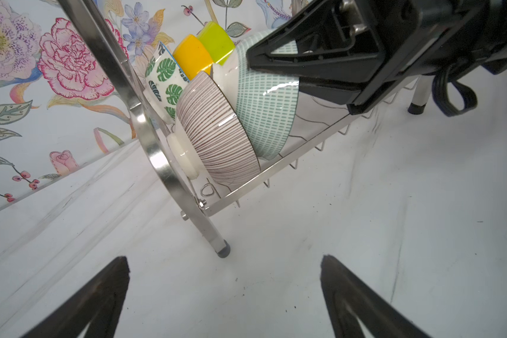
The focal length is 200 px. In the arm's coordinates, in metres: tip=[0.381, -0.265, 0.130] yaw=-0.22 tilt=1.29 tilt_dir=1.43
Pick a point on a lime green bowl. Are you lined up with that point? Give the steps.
Lime green bowl: at (216, 40)
Where the gripper would land if it went straight down: (262, 321)
Error right in the picture: about 0.002 m
Error up in the picture: about 0.239 m
Picture right, in the arm's axes = (cos(yaw), sin(yaw)) = (cos(-0.22), sin(-0.22)) = (0.976, -0.218)
Picture up, in the arm's axes = (-sin(yaw), cos(yaw)) = (0.218, 0.976)
Move = error right * picture right + error up * picture up = 0.002 * (0.976, -0.218) + 0.239 * (0.218, 0.976) = (0.054, 0.233) m
Target = tip + move = (0.381, -0.265) + (0.054, 0.233) = (0.435, -0.032) m
Distance to move = sqrt(0.054^2 + 0.233^2) = 0.239 m
Lined up (within 0.02 m)? 0.239 >= 0.02, so no
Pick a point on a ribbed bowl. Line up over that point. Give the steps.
Ribbed bowl: at (213, 127)
Where the gripper would land if it went straight down: (262, 321)
Error right in the picture: about -0.002 m
Error up in the picture: about 0.093 m
Picture right, in the arm's axes = (cos(yaw), sin(yaw)) = (cos(-0.22), sin(-0.22)) = (0.976, -0.218)
Picture up, in the arm's axes = (-sin(yaw), cos(yaw)) = (0.218, 0.976)
Move = error right * picture right + error up * picture up = -0.002 * (0.976, -0.218) + 0.093 * (0.218, 0.976) = (0.018, 0.091) m
Target = tip + move = (0.381, -0.265) + (0.018, 0.091) = (0.399, -0.174) m
Distance to move = sqrt(0.018^2 + 0.091^2) = 0.093 m
Lined up already (within 0.02 m)? 0.093 >= 0.02, so no
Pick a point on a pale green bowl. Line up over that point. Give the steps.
Pale green bowl: at (266, 105)
Where the gripper would land if it went straight down: (262, 321)
Error right in the picture: about 0.039 m
Error up in the picture: about 0.095 m
Picture right, in the arm's axes = (cos(yaw), sin(yaw)) = (cos(-0.22), sin(-0.22)) = (0.976, -0.218)
Picture up, in the arm's axes = (-sin(yaw), cos(yaw)) = (0.218, 0.976)
Move = error right * picture right + error up * picture up = 0.039 * (0.976, -0.218) + 0.095 * (0.218, 0.976) = (0.059, 0.084) m
Target = tip + move = (0.381, -0.265) + (0.059, 0.084) = (0.440, -0.181) m
Distance to move = sqrt(0.059^2 + 0.084^2) = 0.103 m
Lined up already (within 0.02 m)? 0.103 >= 0.02, so no
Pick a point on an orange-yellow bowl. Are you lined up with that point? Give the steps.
Orange-yellow bowl: at (191, 56)
Where the gripper would land if it went straight down: (262, 321)
Error right in the picture: about -0.031 m
Error up in the picture: about 0.226 m
Picture right, in the arm's axes = (cos(yaw), sin(yaw)) = (cos(-0.22), sin(-0.22)) = (0.976, -0.218)
Picture up, in the arm's axes = (-sin(yaw), cos(yaw)) = (0.218, 0.976)
Move = error right * picture right + error up * picture up = -0.031 * (0.976, -0.218) + 0.226 * (0.218, 0.976) = (0.019, 0.227) m
Target = tip + move = (0.381, -0.265) + (0.019, 0.227) = (0.400, -0.038) m
Distance to move = sqrt(0.019^2 + 0.227^2) = 0.228 m
Lined up (within 0.02 m)? 0.228 >= 0.02, so no
